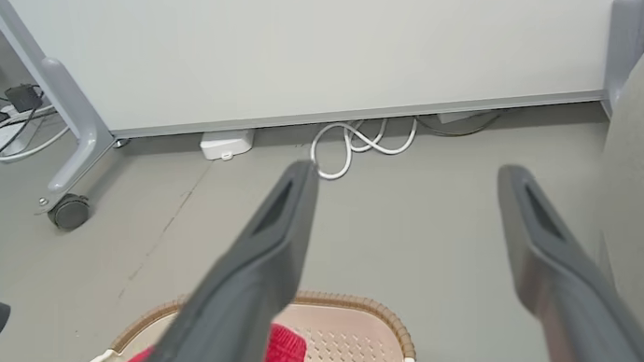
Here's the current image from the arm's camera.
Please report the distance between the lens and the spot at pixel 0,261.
About 904 millimetres
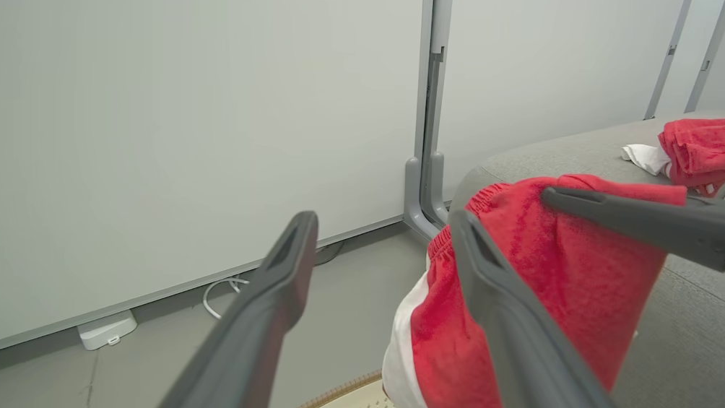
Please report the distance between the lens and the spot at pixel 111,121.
About 582 millimetres
